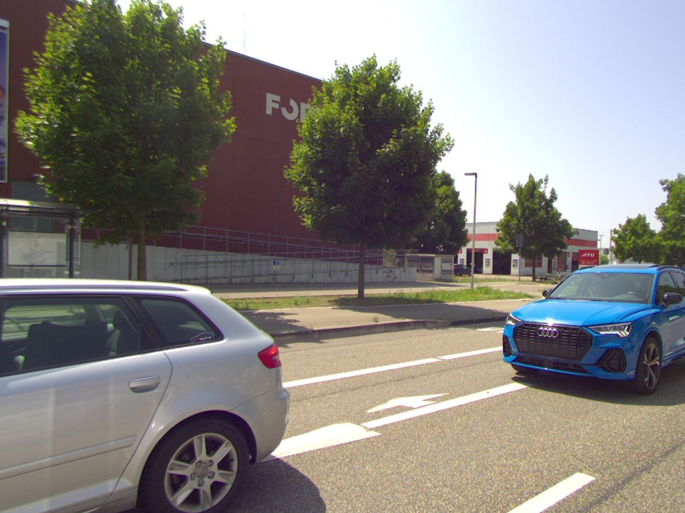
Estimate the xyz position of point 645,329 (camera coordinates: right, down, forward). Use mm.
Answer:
(3639, 840, 5676)

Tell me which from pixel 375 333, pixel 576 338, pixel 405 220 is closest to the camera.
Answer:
pixel 576 338

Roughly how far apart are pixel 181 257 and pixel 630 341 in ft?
69.6

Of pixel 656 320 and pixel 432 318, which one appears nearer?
pixel 656 320

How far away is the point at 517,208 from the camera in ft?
130

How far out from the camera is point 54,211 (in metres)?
12.1

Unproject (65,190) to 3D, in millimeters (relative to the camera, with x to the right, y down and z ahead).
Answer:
(-7061, -1616, 12891)

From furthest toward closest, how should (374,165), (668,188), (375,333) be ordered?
1. (668,188)
2. (374,165)
3. (375,333)

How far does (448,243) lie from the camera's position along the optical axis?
41.0m

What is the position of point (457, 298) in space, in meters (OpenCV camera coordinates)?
(4.51, 1.58, 18.83)

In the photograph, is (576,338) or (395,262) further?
(395,262)

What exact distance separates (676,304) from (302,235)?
24.5 metres

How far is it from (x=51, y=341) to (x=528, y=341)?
5.26 meters

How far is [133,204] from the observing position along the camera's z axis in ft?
38.5

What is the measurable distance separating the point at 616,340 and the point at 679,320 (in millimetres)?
1709

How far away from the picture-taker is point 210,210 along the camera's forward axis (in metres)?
26.3

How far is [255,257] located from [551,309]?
21090mm

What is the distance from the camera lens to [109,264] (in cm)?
2177

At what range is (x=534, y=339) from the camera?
6.13 meters

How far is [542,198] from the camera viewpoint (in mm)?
38779

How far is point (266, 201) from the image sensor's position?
93.0ft

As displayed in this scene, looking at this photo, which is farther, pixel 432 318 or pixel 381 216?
pixel 381 216

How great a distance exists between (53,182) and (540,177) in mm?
35215
